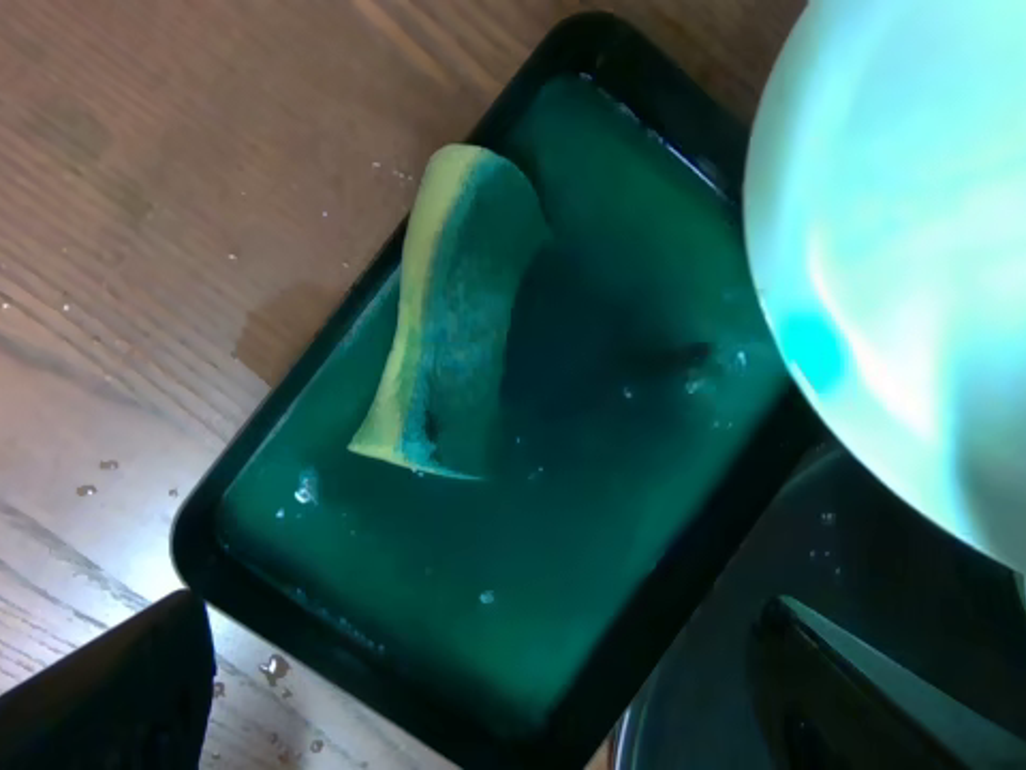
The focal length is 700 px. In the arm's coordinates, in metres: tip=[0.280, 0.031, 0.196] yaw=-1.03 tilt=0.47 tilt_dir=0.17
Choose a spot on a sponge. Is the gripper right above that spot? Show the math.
Sponge: pixel (443, 311)
Spot straight below the gripper: (399, 474)
Gap right in the picture: about 0.015 m
Gap up in the picture: about 0.058 m
Picture right, in the arm's axes = (cos(yaw), sin(yaw)) = (cos(-1.03), sin(-1.03)) = (0.515, -0.857)
Picture up, in the arm's axes = (-sin(yaw), cos(yaw)) = (0.857, 0.515)
Move = gap right * picture right + gap up * picture up = 0.015 * (0.515, -0.857) + 0.058 * (0.857, 0.515) = (0.057, 0.017) m
New position = tip + move = (0.280, 0.031) + (0.057, 0.017) = (0.337, 0.048) m
Length of the move = sqrt(0.057^2 + 0.017^2) = 0.059 m
Lined up (within 0.02 m)? 0.059 >= 0.02, so no
